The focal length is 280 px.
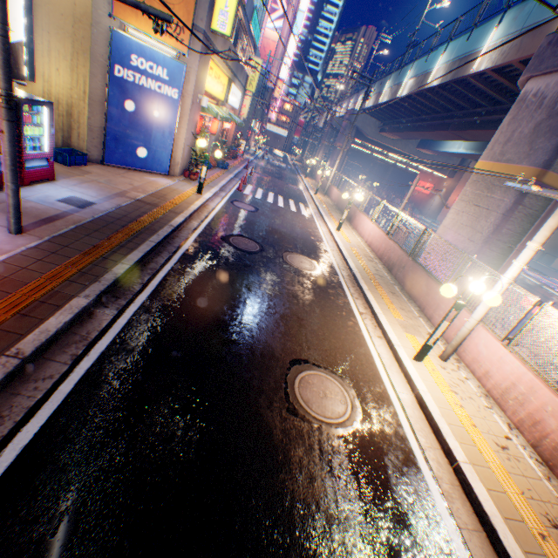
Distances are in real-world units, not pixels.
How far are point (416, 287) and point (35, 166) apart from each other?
39.0 ft

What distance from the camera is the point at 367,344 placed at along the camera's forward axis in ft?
22.1

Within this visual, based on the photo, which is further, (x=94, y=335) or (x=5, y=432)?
(x=94, y=335)

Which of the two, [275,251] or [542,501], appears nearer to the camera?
[542,501]

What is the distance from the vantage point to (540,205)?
8906mm

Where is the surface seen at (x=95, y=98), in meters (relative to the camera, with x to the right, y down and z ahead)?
(-6.50, -6.41, 9.88)

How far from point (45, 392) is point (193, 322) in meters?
2.35

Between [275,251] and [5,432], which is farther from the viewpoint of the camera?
[275,251]

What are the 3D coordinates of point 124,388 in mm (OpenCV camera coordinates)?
(-2064, 1459, 3721)

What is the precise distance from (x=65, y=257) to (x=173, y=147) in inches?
352

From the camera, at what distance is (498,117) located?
15969mm

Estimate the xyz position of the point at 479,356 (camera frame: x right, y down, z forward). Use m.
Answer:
(4.78, 1.85, 6.67)

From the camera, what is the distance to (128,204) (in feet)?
28.1

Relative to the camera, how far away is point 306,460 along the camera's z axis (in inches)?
146

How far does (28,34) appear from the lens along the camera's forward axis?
8.77m

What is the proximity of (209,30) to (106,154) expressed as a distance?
6.70 metres

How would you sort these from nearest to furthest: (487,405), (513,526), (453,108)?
1. (513,526)
2. (487,405)
3. (453,108)

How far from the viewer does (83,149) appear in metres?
10.5

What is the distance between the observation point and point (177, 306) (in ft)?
18.2

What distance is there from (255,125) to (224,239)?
132 feet

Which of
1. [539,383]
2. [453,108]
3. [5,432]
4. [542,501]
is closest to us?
[5,432]

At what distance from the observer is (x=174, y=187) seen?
38.7 feet

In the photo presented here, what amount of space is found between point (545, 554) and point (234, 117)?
86.2ft
